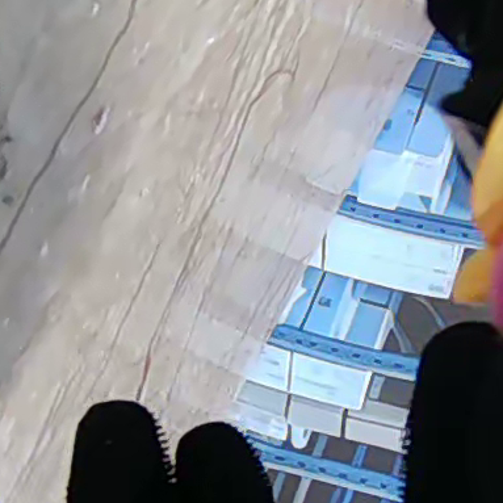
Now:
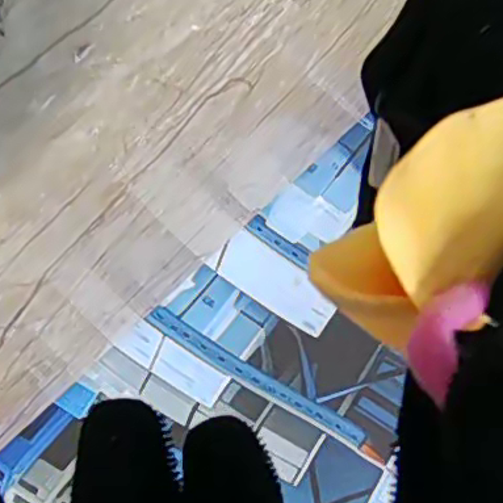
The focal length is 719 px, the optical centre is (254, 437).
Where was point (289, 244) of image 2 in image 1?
[389, 213]
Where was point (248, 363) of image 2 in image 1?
[385, 350]
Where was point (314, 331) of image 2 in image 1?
[443, 293]
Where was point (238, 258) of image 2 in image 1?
[340, 246]
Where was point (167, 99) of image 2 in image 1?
[209, 124]
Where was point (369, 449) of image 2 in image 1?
out of view
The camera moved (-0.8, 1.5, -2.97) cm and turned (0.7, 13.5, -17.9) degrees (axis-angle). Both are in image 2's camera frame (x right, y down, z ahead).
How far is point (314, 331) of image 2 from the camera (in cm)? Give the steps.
Same point in image 1: (443, 293)
Lens distortion: small
With the camera's turn undone = (443, 293) rotated by (-0.7, -13.5, 17.9) degrees = (304, 344)
Parallax in y = 344 - 331 = 13 px
Pixels from centre = 344 - 437 = -93 px
Depth = (focal length · move down - pixels from centre · move ahead) / parallax = (719 · 1.5 - (-93) · (-2.97)) / 13 = (1078.5 - 276.21) / 13 = 802.29 / 13 = 61.7 cm
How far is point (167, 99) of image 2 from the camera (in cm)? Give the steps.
Same point in image 1: (209, 124)
Lens distortion: small
With the camera's turn undone = (209, 124) rotated by (-0.7, -13.5, 17.9) degrees = (138, 101)
Parallax in x = 138 - 167 = -29 px
Pixels from centre = 138 - 254 = -116 px
Depth = (focal length · move right - pixels from centre · move ahead) / parallax = (719 · (-0.8) - (-116) · (-2.97)) / (-29) = (-575.2 - 344.52) / (-29) = -919.72 / (-29) = 31.7 cm
